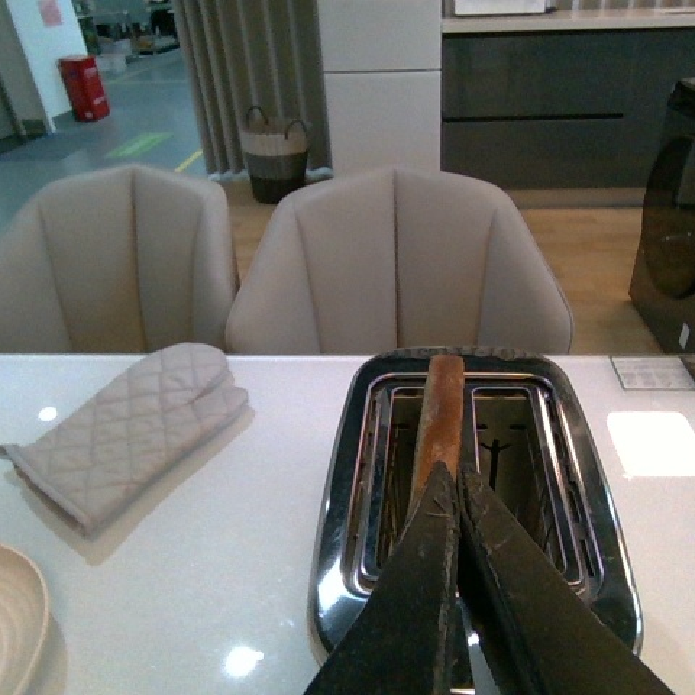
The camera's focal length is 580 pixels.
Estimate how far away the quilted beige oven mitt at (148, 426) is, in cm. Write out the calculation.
Actual size ≈ 24.1 cm
Edge pixels: (43, 492), (232, 374)
Size in pixels = √((232 − 43)² + (492 − 374)²) = 223 px
Distance = focal length × actual size ÷ size in pixels = 580 × 24.1 ÷ 223 = 62.7 cm
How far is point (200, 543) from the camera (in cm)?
51.1
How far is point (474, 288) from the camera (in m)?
0.89
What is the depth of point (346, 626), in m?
0.25
